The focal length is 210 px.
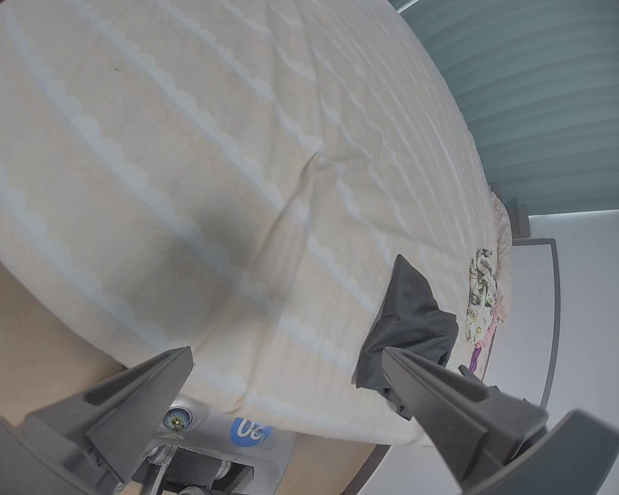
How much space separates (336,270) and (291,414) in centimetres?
16.7

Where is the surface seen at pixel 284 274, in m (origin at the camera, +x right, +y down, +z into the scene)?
(-0.022, 0.024, 0.186)

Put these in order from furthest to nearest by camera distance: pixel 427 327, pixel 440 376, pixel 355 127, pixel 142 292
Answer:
pixel 427 327 → pixel 355 127 → pixel 142 292 → pixel 440 376

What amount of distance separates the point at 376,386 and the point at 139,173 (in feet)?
1.117

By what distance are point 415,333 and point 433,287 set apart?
0.144m

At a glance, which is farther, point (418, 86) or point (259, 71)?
point (418, 86)

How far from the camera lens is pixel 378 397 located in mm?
279

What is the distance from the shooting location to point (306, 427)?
20.6 centimetres

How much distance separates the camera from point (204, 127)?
149 millimetres

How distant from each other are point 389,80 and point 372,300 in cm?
44.2

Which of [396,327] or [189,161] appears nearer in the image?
[189,161]

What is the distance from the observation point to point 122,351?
108 millimetres

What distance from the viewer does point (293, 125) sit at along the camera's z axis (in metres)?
0.203

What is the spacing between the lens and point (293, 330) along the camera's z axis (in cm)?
19.0

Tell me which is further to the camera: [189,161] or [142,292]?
[189,161]

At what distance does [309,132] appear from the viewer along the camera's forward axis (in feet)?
0.699

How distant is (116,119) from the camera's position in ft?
0.338

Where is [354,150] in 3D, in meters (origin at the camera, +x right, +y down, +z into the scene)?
(0.060, -0.127, 0.259)

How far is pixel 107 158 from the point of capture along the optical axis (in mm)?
102

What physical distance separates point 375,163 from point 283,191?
0.550 ft

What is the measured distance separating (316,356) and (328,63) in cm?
38.9

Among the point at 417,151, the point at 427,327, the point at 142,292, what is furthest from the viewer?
the point at 417,151

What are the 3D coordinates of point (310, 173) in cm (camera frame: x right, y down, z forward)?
(0.2, -7.6, 20.9)
